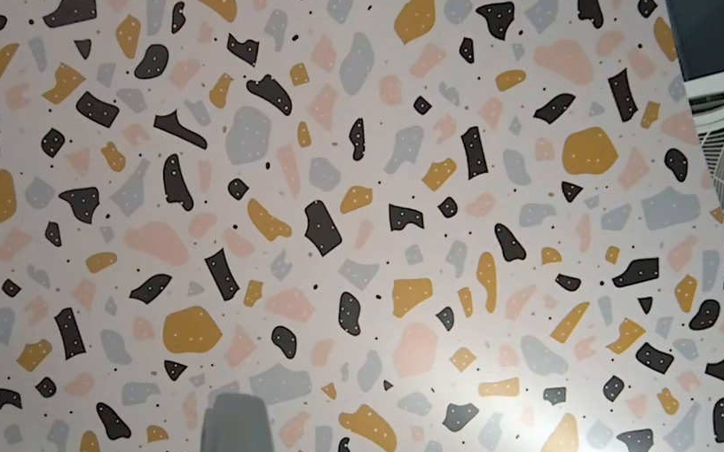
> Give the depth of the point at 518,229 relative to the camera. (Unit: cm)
75.4 centimetres
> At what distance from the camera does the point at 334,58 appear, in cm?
68.2 centimetres
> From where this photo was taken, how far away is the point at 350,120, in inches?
27.3 inches
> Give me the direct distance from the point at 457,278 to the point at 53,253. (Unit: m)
0.467 metres
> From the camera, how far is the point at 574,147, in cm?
76.7 centimetres
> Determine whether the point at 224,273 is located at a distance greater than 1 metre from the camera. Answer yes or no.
no
